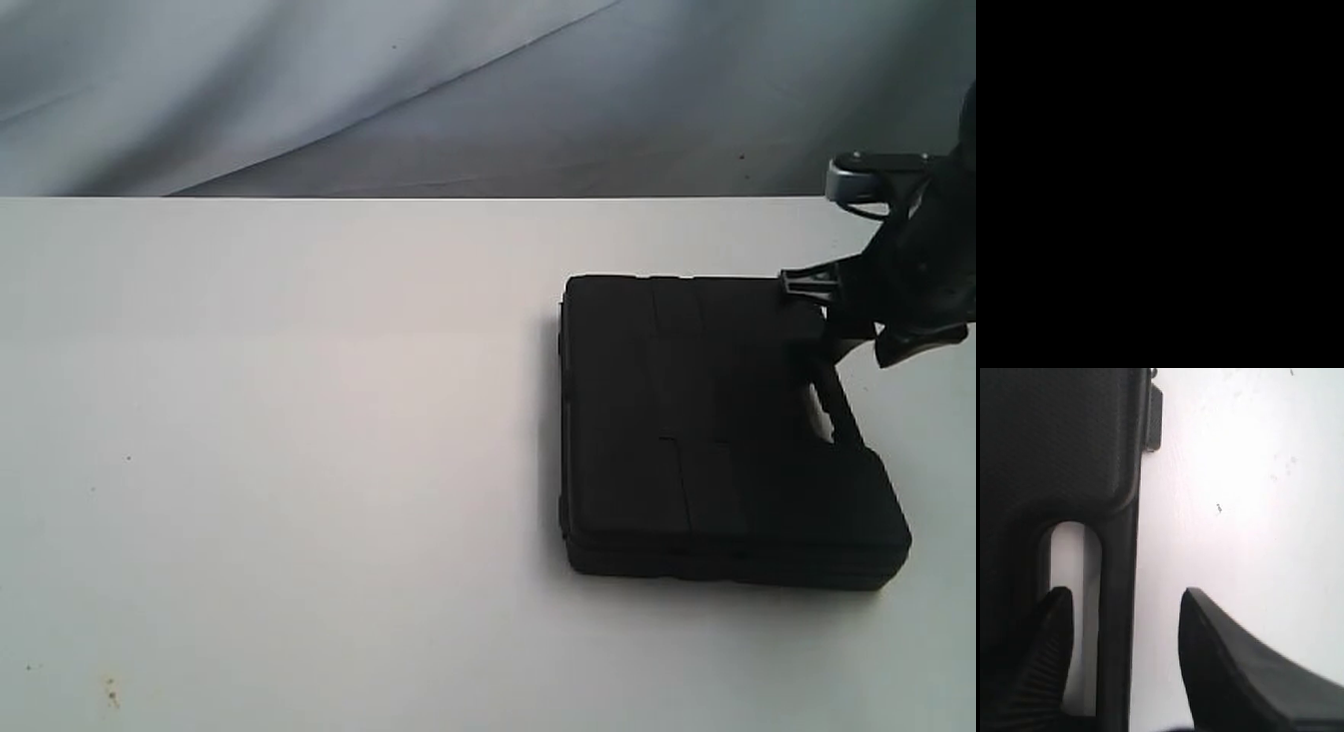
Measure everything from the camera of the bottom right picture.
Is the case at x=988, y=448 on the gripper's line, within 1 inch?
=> No
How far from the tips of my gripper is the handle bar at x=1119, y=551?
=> Approximately 4.0 centimetres
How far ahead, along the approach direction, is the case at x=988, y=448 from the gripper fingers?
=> Approximately 3.3 centimetres
